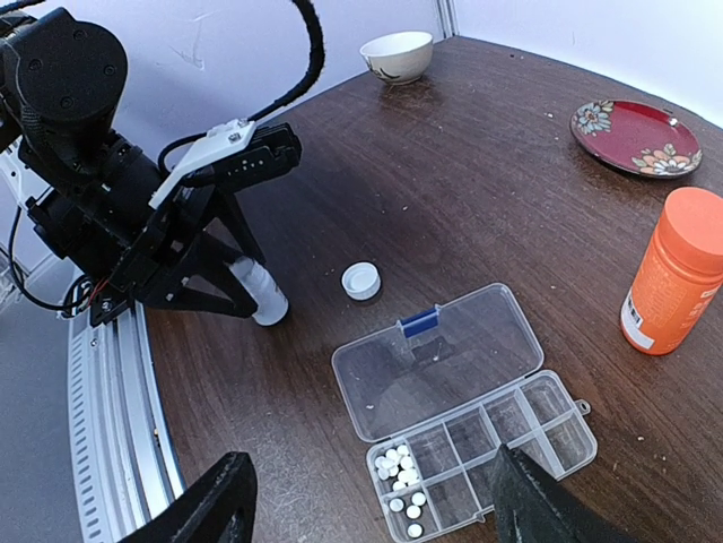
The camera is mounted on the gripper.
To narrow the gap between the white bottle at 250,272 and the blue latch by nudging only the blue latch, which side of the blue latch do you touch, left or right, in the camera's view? Right.
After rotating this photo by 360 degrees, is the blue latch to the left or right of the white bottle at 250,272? Right.
